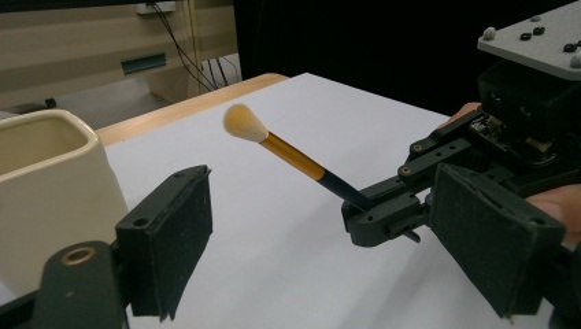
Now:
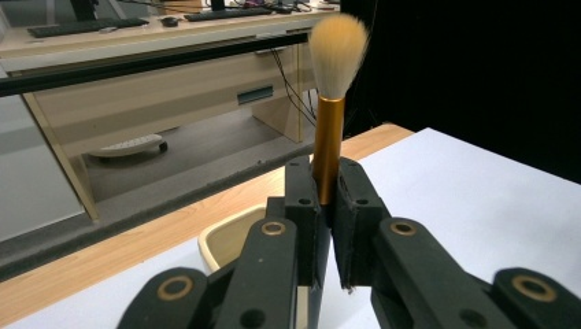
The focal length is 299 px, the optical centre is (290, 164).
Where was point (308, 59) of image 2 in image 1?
[204, 26]
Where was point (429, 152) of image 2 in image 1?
[303, 92]
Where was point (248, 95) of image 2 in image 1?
[136, 63]
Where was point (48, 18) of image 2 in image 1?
out of view
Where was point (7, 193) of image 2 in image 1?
out of view
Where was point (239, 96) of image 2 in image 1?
[124, 64]
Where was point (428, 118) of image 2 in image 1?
hidden
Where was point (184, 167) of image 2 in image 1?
hidden
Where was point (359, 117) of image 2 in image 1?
hidden
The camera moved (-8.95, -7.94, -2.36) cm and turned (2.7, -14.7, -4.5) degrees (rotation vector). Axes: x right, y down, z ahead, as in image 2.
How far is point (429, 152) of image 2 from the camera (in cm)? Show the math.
Match in image 1: (303, 92)
Lens distortion: small
Without the rotation = (303, 92) rotated by (-2.7, 14.7, 4.5) degrees = (387, 108)
Shift in y = 108 − 152 = -44 px
Pixels from centre = 108 − 164 = -56 px
Depth = (focal length × move down − pixels from centre × move ahead) / shift = (299 × (-7.94) − (-56) × (-2.36)) / (-44) = (-2374.06 − 132.16) / (-44) = -2506.22 / (-44) = 57.0 cm
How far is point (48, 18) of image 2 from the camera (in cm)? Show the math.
Match in image 1: out of view, so can't triangulate
Depth ≈ 150.0 cm
